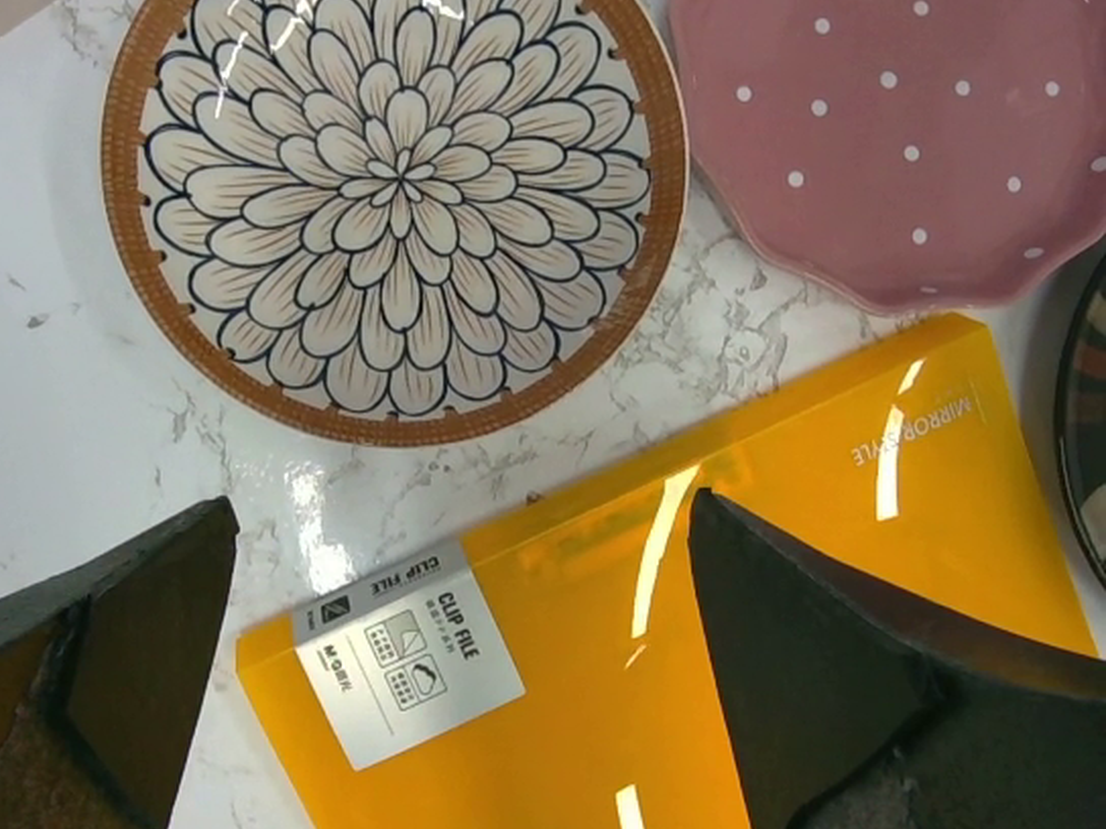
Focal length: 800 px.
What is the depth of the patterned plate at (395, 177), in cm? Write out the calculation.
Physical span ≈ 20.5 cm
Edges: (102, 184), (684, 184)
Span in pixels = 684 - 102 = 582 px
Distance from the camera = focal length · physical span / span in pixels = 800 · 20.5 / 582 = 28.2 cm
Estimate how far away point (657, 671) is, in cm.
31.5
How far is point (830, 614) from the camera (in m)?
0.090
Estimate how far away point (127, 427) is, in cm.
30.8
